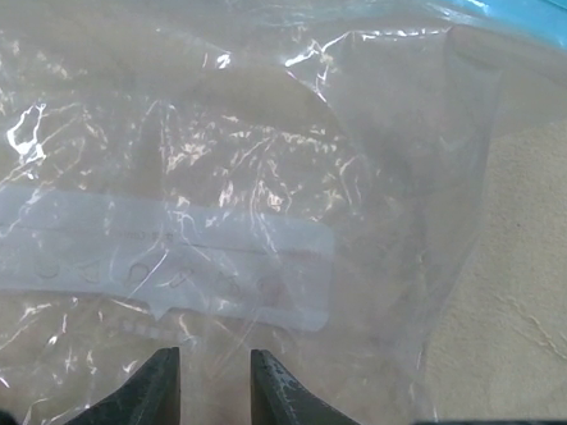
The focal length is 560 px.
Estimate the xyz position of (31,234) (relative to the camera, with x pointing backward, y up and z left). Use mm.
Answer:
(-184, -8, 88)

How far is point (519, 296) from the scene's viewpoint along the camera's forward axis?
21.7 cm

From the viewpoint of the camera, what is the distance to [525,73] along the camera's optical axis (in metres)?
0.222

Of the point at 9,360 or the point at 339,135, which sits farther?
the point at 339,135

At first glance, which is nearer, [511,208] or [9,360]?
[9,360]

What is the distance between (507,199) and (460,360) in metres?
0.063

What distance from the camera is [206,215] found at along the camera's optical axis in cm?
19.6

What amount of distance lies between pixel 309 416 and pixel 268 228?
11.2 cm

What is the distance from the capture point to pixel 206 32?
20.0 centimetres

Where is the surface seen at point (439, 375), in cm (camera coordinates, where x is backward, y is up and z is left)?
(-21.0, -6.0, -5.6)

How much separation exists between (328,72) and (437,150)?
50mm

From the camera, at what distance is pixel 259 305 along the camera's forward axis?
19.7cm

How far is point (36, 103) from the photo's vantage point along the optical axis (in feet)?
0.615

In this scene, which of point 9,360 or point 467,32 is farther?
point 467,32

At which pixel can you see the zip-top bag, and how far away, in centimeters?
[158, 135], 19.5 centimeters

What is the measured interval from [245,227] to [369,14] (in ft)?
0.303

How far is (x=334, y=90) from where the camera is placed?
20.8 cm

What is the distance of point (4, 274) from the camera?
182 mm
